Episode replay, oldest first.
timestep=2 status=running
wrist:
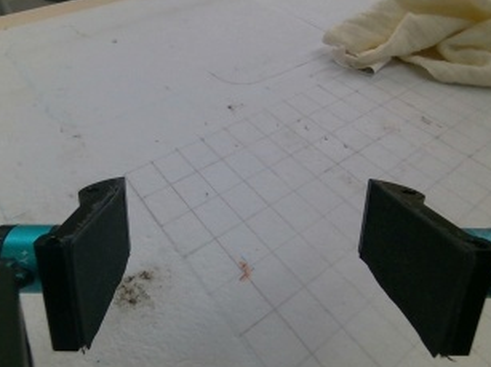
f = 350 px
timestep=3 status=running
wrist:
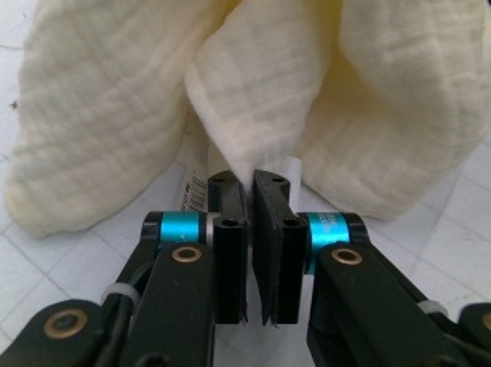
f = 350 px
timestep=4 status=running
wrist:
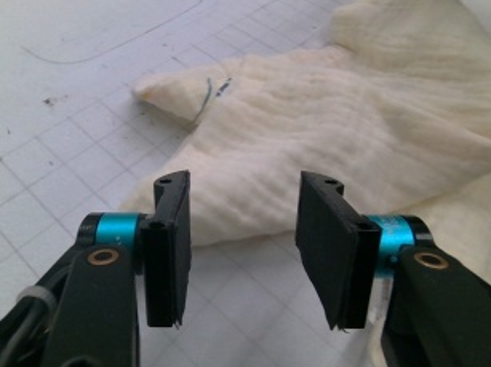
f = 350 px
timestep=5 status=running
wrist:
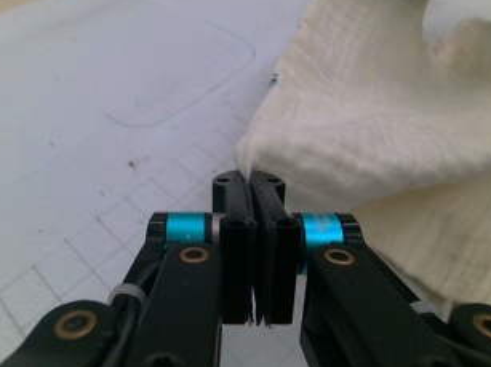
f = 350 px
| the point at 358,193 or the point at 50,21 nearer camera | the point at 358,193 |
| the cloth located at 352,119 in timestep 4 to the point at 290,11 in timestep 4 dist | 0.141 metres |
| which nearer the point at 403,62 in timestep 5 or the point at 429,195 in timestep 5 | the point at 429,195 in timestep 5 |
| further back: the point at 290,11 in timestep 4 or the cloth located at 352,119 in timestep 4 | the point at 290,11 in timestep 4 |
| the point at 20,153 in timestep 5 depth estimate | 0.210 metres |
